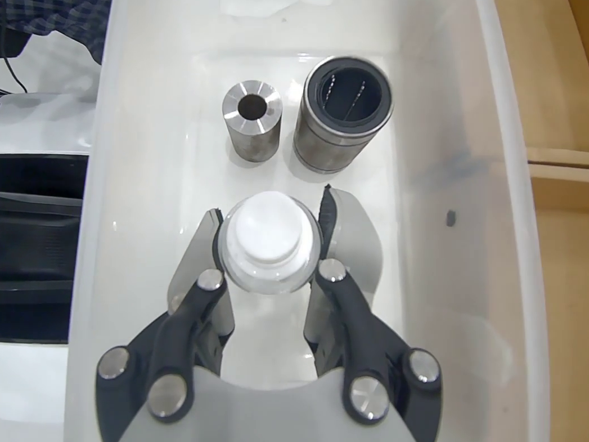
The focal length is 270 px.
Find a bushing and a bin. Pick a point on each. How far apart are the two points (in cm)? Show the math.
Bushing: at (252, 119), depth ≈ 18.0 cm
Bin: at (497, 94), depth ≈ 12.3 cm
Gap across the image ≈ 12.5 cm
Depth gap = 18.0 - 12.3 = 5.7 cm
Total distance = √(gap across the image² + depth gap²) = √(12.5² + 5.7²) = 13.7 cm
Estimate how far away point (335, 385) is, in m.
0.060
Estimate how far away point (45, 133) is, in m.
0.448
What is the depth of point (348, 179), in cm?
21.6
